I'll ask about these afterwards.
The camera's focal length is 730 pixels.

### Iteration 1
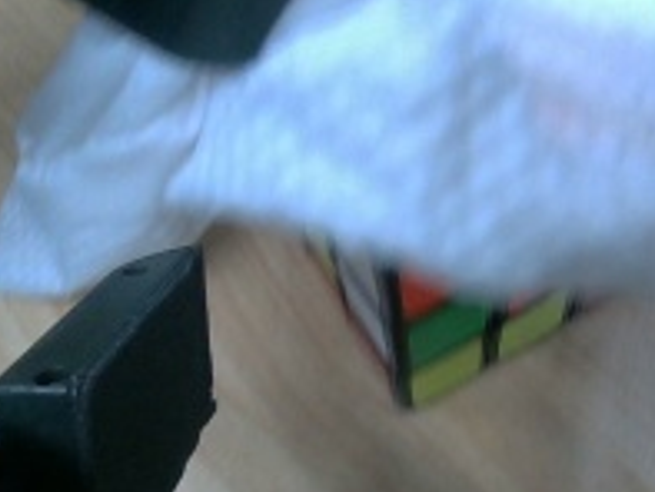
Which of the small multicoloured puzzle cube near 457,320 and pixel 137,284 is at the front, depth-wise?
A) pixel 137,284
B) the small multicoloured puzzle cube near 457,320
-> A)
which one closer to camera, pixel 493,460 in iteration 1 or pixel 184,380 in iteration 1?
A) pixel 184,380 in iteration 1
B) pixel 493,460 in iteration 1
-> A)

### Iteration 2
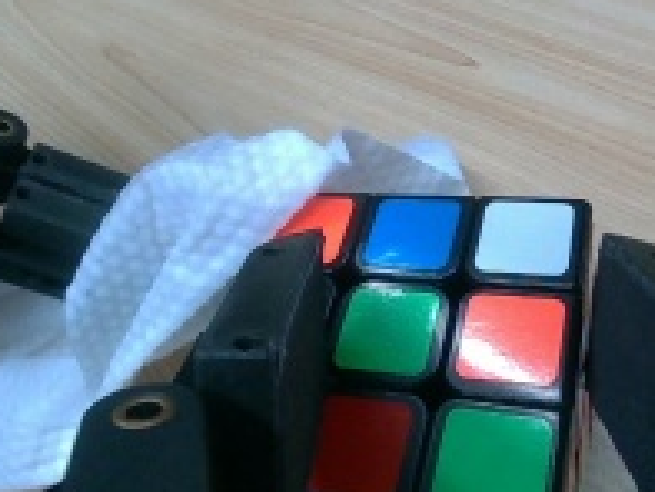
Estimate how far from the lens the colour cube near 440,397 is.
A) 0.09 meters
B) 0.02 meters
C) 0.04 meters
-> A)

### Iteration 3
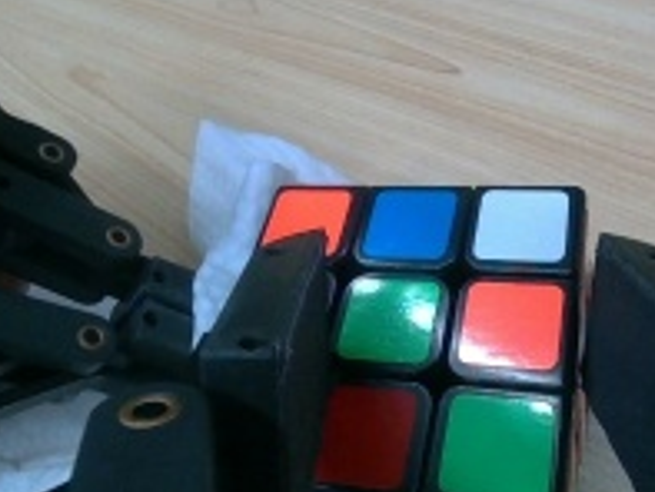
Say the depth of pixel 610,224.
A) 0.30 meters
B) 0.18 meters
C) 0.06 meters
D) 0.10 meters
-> B)
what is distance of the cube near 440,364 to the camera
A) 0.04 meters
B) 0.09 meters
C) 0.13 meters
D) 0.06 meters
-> B)
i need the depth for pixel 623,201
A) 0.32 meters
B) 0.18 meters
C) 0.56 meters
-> B)
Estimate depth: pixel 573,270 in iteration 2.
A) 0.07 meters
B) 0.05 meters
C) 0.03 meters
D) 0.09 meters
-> D)
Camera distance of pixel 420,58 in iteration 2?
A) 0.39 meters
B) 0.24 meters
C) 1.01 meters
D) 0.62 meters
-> B)

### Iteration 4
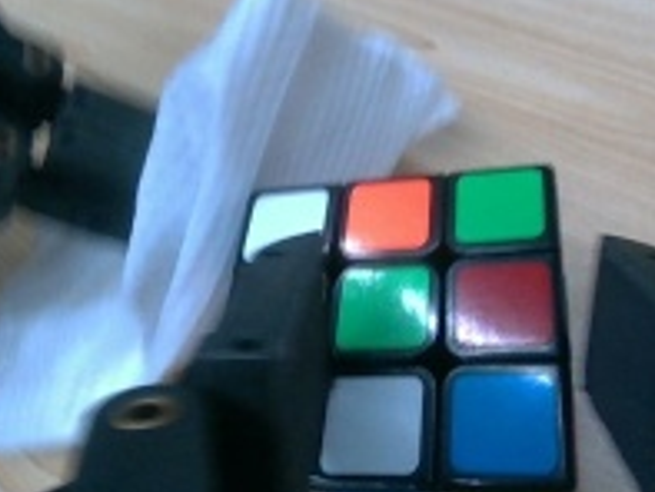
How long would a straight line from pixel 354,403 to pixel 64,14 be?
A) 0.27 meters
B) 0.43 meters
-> A)
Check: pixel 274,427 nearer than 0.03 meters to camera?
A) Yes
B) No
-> B)
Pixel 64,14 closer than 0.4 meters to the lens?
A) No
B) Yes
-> B)
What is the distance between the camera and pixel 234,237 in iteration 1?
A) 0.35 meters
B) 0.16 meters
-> B)
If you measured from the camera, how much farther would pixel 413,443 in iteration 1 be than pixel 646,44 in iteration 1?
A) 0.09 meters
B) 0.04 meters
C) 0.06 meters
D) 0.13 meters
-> B)
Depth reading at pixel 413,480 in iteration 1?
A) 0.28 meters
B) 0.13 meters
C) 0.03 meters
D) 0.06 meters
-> B)
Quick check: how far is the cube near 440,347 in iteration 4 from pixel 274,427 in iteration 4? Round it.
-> 0.03 meters.
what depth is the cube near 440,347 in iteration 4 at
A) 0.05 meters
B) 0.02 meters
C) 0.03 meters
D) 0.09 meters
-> D)
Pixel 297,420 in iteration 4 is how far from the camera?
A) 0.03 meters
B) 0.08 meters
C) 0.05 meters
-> B)
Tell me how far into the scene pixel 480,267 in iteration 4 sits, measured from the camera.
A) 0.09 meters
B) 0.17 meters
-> A)
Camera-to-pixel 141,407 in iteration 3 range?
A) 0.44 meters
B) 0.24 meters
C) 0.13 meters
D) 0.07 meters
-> D)
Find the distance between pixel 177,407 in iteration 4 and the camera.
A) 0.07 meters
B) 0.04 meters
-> A)
